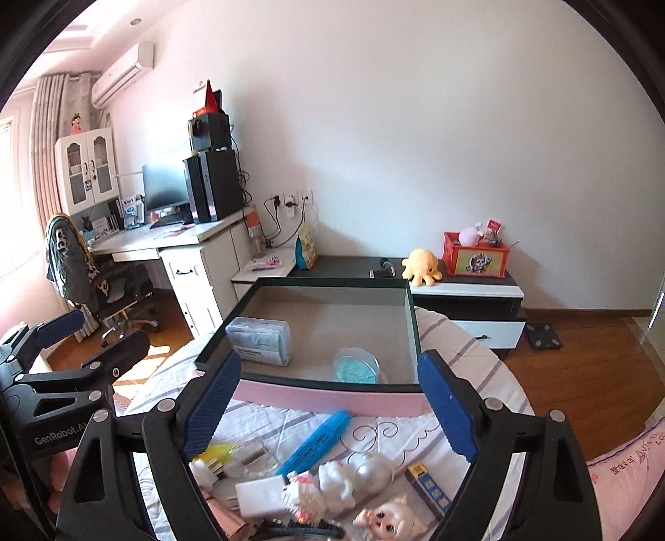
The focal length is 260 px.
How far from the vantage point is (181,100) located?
1.198 meters

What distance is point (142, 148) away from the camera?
141.8cm

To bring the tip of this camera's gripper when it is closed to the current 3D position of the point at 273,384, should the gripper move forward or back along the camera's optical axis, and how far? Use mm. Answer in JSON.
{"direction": "forward", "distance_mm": 138}

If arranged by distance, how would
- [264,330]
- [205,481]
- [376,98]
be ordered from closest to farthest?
[205,481] < [264,330] < [376,98]

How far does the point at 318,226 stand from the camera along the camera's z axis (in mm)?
1441

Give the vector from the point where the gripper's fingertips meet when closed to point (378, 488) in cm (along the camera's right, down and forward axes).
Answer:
(4.3, 14.3, 4.1)

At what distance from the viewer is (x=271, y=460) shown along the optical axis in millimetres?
219

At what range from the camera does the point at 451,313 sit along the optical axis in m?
1.076

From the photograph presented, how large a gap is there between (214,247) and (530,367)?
5.789 feet

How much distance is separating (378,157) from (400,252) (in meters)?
0.543

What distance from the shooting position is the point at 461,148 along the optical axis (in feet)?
3.477

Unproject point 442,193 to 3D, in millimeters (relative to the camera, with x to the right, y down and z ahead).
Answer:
(610, -484, 1199)

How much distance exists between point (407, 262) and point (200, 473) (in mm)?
1163

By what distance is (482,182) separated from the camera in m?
1.109

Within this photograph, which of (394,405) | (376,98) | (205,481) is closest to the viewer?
(205,481)

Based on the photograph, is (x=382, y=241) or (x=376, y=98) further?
(x=382, y=241)

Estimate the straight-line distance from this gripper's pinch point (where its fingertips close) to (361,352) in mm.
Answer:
227

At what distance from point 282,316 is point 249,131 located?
1.289m

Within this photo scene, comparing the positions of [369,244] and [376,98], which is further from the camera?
[369,244]

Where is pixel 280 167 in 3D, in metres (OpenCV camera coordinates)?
(-0.263, -0.659, 1.320)

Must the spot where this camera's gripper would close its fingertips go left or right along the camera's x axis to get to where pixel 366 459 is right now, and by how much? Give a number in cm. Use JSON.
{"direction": "right", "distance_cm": 3.3}

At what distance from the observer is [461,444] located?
0.206 ft

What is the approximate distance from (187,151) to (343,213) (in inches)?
40.12

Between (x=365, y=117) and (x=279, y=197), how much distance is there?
0.663m

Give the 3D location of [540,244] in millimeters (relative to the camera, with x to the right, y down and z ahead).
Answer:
(1299, -246, 1152)

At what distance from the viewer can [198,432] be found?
66mm

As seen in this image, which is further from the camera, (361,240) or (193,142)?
(361,240)
